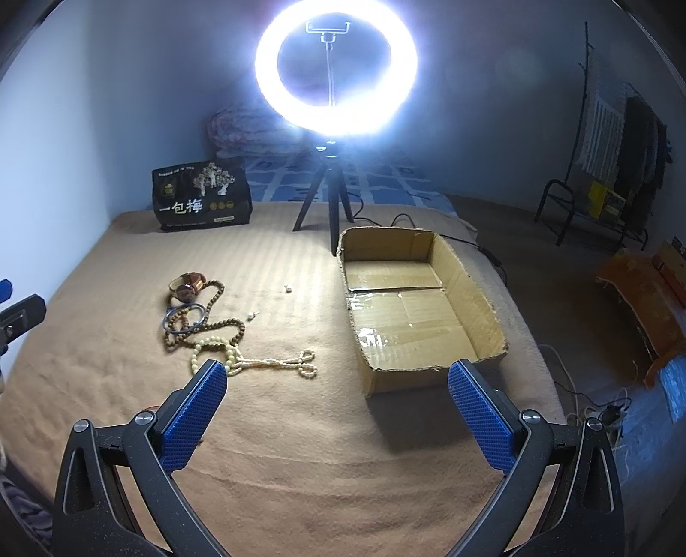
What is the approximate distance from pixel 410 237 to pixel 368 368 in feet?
0.892

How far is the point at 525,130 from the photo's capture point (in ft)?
4.044

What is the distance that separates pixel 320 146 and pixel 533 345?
0.483 m

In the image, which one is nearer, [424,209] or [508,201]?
[424,209]

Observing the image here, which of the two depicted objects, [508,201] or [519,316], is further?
[508,201]

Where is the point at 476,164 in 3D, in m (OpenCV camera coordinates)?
(0.945, -0.822, 1.487)

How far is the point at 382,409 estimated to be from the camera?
0.257m

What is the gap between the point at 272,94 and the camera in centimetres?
34.8

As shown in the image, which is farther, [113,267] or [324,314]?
[113,267]

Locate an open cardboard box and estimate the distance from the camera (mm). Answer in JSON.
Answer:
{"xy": [412, 300], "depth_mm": 376}

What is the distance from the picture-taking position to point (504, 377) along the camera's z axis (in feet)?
0.918

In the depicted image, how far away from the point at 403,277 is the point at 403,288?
25 mm

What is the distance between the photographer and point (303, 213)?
20.30 inches

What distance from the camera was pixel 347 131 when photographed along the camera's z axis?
38.1cm

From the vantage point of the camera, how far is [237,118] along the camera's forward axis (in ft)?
3.109

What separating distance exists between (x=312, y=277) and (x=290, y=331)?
0.115m

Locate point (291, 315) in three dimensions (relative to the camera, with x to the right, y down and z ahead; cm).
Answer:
(-6.2, 4.1, 35.4)

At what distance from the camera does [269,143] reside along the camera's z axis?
105.1 centimetres
